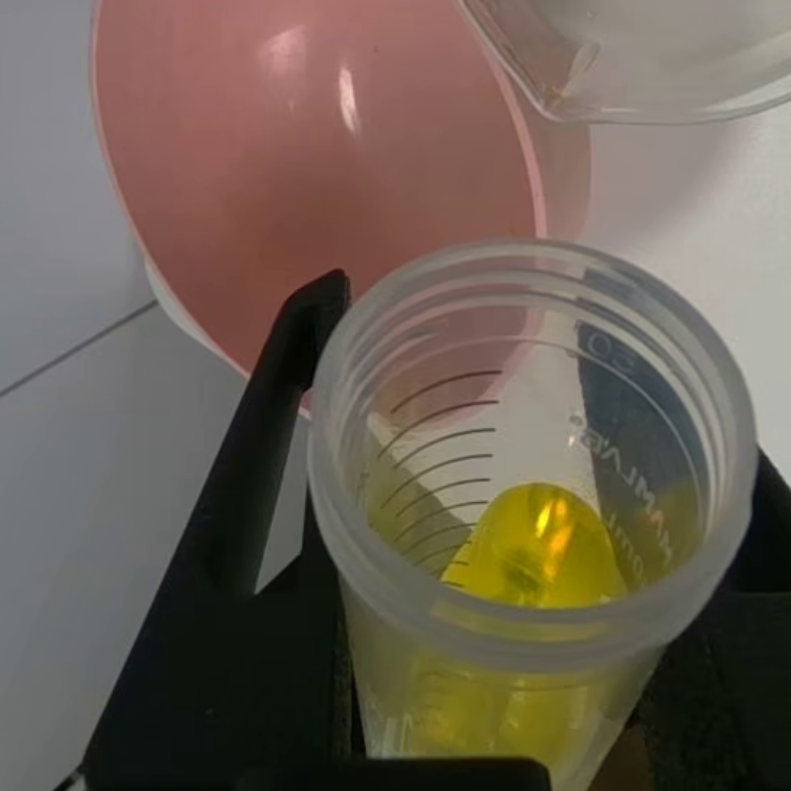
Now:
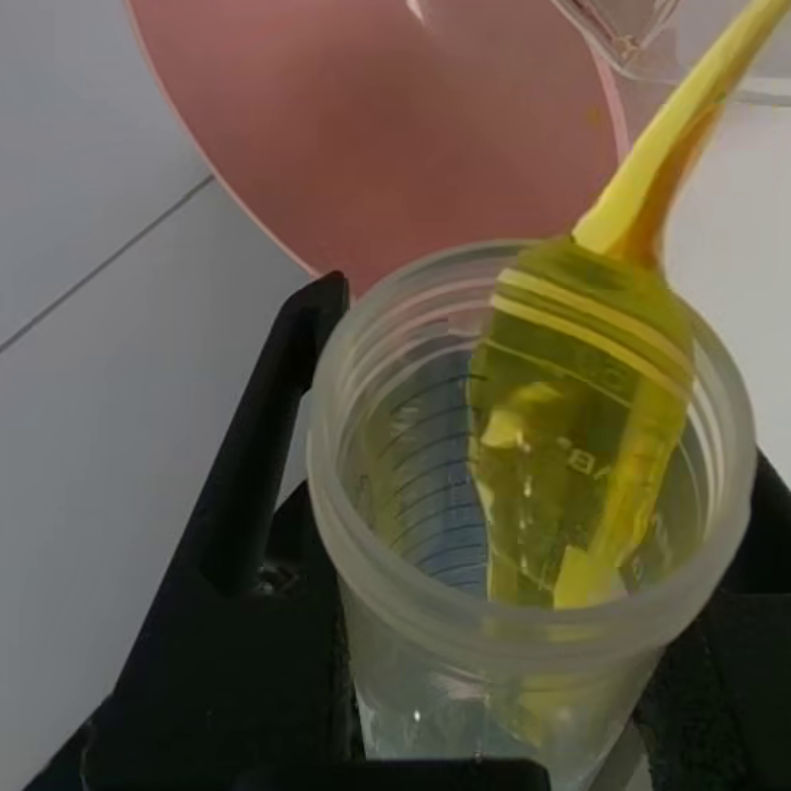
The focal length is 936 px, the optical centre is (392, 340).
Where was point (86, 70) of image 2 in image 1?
[37, 179]
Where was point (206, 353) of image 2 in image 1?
[110, 488]
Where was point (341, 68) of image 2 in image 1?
[284, 185]
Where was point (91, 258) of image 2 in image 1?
[12, 366]
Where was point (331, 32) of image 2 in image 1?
[278, 151]
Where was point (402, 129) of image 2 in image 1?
[335, 244]
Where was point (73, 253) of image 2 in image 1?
out of view
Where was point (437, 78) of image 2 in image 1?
[371, 201]
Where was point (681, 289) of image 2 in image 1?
hidden
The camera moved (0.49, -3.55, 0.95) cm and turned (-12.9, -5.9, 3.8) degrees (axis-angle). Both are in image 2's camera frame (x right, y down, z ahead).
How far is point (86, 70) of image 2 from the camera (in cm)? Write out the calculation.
Same point in image 1: (37, 179)
Lens distortion: small
Corrected for the turn = (37, 179) rotated by (12.9, 5.9, -3.8) degrees = (108, -19)
Parallax in y = -19 - 70 = -89 px
Pixels from centre = -19 - 340 = -359 px
Depth = (focal length × move down - pixels from centre × move ahead) / parallax = (936 × (-3.55) - (-359) × 0.95) / (-89) = (-3322.8 - (-341.05)) / (-89) = -2981.75 / (-89) = 33.5 cm
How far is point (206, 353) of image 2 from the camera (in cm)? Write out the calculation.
Same point in image 1: (110, 488)
Lens distortion: small
Corrected for the turn = (110, 488) rotated by (12.9, 5.9, -3.8) degrees = (218, 289)
Parallax in y = 289 - 353 = -64 px
Pixels from centre = 289 - 340 = -51 px
Depth = (focal length × move down - pixels from centre × move ahead) / parallax = (936 × (-3.55) - (-51) × 0.95) / (-64) = (-3322.8 - (-48.45)) / (-64) = -3274.35 / (-64) = 51.2 cm
